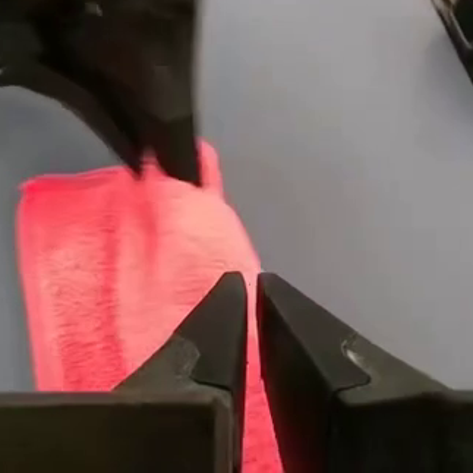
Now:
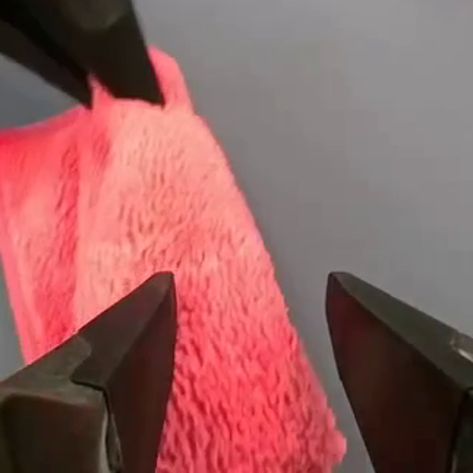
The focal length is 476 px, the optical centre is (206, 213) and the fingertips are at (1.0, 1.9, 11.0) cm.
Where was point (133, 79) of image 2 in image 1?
[183, 164]
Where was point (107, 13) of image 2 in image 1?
[175, 107]
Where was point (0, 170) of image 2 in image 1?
[36, 214]
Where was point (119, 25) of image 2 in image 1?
[182, 120]
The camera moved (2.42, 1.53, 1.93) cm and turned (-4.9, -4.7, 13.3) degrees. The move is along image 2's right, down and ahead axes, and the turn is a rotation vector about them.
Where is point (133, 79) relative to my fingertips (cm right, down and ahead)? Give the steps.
Same point in image 1: (183, 164)
Lens distortion: small
Corrected for the turn = (183, 164) rotated by (4.9, 4.7, -13.3) degrees = (206, 125)
Shift in x = 206 - 133 = 73 px
Pixels from centre = 206 - 206 = 0 px
Depth = (focal length × move right - pixels from centre × move ahead) / shift = (476 × 2.42 - 0 × 1.93) / 73 = (1151.92 - 0) / 73 = 1151.92 / 73 = 15.8 cm
Right of the camera = (x - centre x) × depth / focal length = (133 - 206) × 15.8 / 476 = -2.4 cm
Down from the camera = (y - centre y) × depth / focal length = (79 - 213) × 15.8 / 476 = -4.4 cm
From the fingertips = (right, down, depth) - fingertips = (-2.4, -4.4, 15.8) - (1.0, 1.9, 11.0) = (-3.4, -6.3, 4.8) cm
Is that point where the fingertips would close? no
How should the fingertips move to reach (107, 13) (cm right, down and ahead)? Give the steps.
Same point in image 1: (175, 107)
Lens distortion: small
Corrected for the turn = (175, 107) rotated by (4.9, 4.7, -13.3) degrees = (185, 70)
Shift in x = 185 - 107 = 78 px
Pixels from centre = 185 - 206 = -21 px
Depth = (focal length × move right - pixels from centre × move ahead) / shift = (476 × 2.42 - (-21) × 1.93) / 78 = (1151.92 - (-40.53)) / 78 = 1192.45 / 78 = 15.3 cm
Right of the camera = (x - centre x) × depth / focal length = (107 - 206) × 15.3 / 476 = -3.2 cm
Down from the camera = (y - centre y) × depth / focal length = (13 - 213) × 15.3 / 476 = -6.4 cm
From the fingertips = (right, down, depth) - fingertips = (-3.2, -6.4, 15.3) - (1.0, 1.9, 11.0) = (-4.2, -8.3, 4.3) cm
Is that point where the fingertips would close? no
